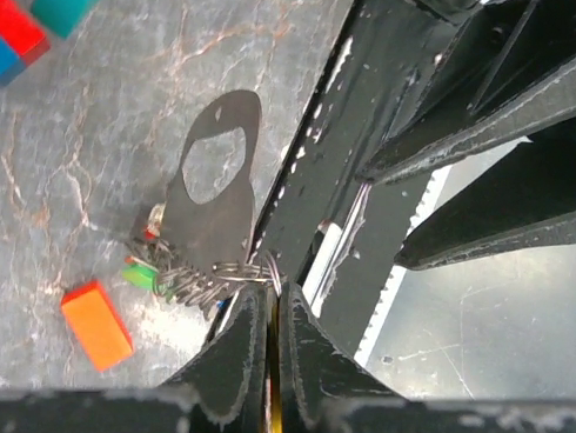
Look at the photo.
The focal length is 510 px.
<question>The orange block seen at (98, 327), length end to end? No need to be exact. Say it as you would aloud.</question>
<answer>Fifty-three millimetres</answer>
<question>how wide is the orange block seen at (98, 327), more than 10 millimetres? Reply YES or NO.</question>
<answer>YES</answer>
